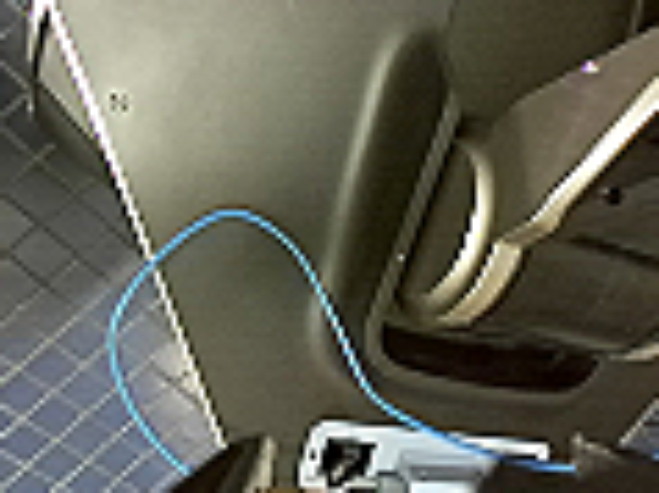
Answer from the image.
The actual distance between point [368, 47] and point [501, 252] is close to 154 mm.
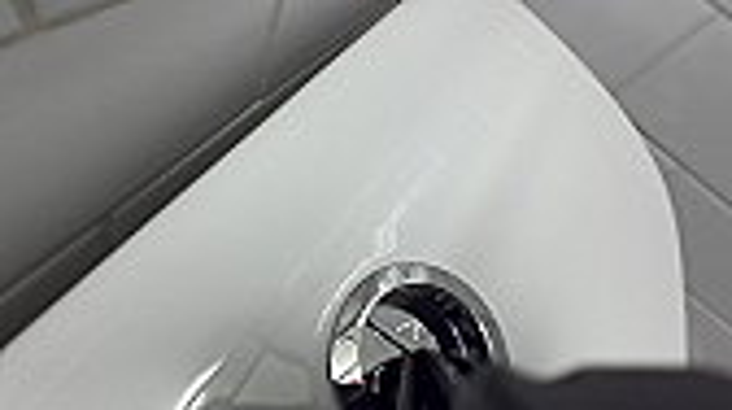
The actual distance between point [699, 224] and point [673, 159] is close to 63 mm.
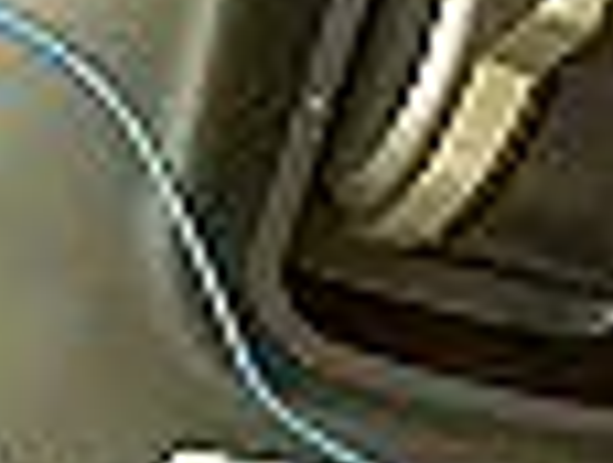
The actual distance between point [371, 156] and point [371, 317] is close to 101 mm.
